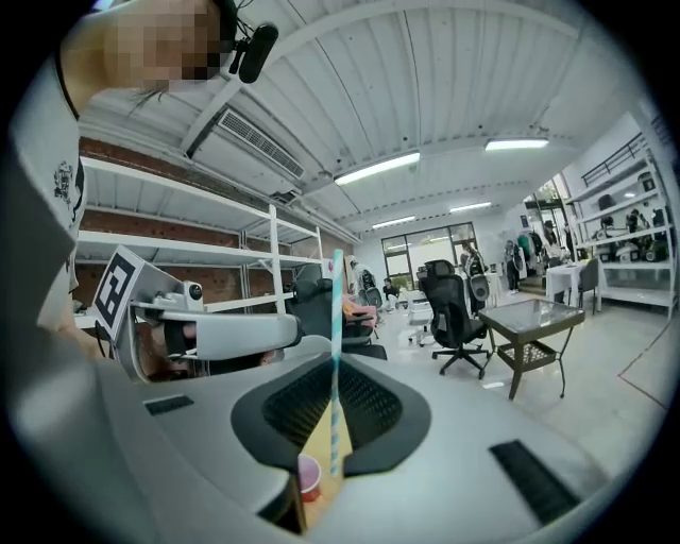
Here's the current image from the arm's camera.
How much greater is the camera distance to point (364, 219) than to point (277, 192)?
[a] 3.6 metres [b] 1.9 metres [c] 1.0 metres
b
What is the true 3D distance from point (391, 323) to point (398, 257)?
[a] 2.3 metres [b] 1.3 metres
a
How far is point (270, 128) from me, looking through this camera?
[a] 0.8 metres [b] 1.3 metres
b
